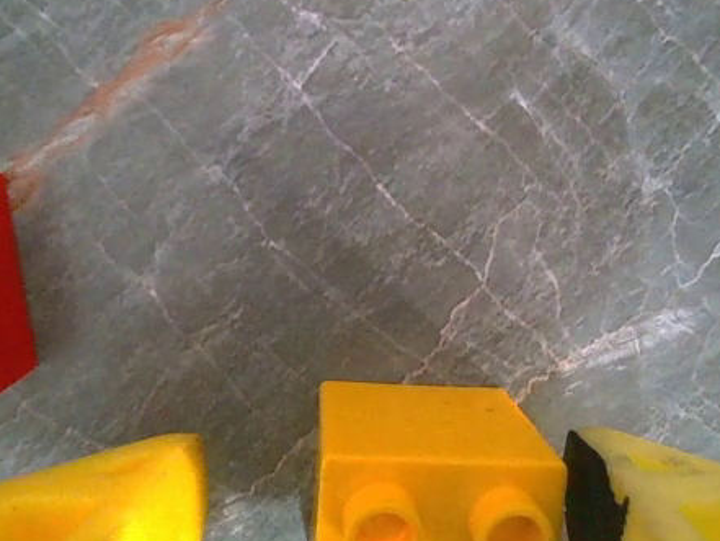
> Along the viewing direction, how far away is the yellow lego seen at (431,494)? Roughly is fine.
8 centimetres.
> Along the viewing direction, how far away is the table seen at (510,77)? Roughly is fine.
10 centimetres.
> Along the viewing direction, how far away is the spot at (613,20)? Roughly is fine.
10 centimetres.
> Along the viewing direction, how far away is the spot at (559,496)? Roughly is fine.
8 centimetres.
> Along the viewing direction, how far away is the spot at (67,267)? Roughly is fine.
10 centimetres.
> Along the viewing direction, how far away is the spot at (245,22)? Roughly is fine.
10 centimetres.
